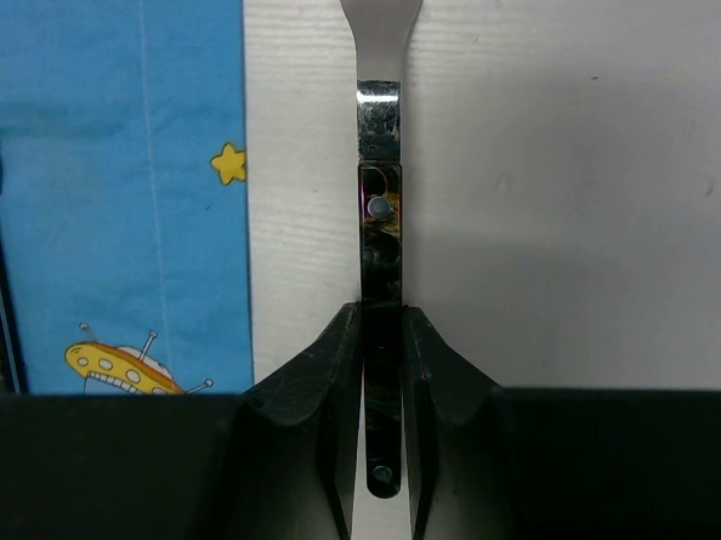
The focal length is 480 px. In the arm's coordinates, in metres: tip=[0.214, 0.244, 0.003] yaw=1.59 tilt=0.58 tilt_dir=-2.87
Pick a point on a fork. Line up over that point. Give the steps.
Fork: at (381, 142)
Going straight down, the gripper lands at: (381, 316)
Offset right in the image ≈ 0.001 m
Offset up in the image ≈ 0.053 m
Image right, in the arm's axes = (cos(yaw), sin(yaw)) = (cos(1.59), sin(1.59)) = (-0.019, 1.000)
Image up, in the arm's axes = (-sin(yaw), cos(yaw)) = (-1.000, -0.019)
Move = offset right × image right + offset up × image up = 0.001 × (-0.019, 1.000) + 0.053 × (-1.000, -0.019) = (-0.053, 0.000) m
Target = tip + move = (0.214, 0.244) + (-0.053, 0.000) = (0.161, 0.244) m
Length of the move = √((-0.053)² + 0.000²) = 0.053 m
Lined up to begin with (within 0.02 m)? 0.053 ≥ 0.02, so no
